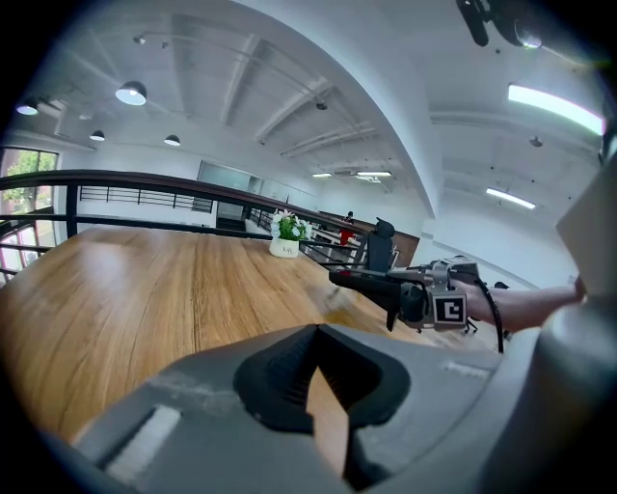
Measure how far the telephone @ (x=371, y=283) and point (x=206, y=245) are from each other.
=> Approx. 54.2 centimeters
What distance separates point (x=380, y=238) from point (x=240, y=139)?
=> Approx. 643.9 centimeters
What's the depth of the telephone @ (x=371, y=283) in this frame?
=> Approx. 30.3 centimeters
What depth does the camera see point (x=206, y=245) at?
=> Approx. 46.3 centimeters
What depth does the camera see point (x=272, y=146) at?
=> Approx. 538.8 centimeters
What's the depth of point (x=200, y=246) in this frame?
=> Approx. 43.5 centimeters
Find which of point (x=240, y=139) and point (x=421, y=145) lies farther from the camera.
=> Point (x=240, y=139)
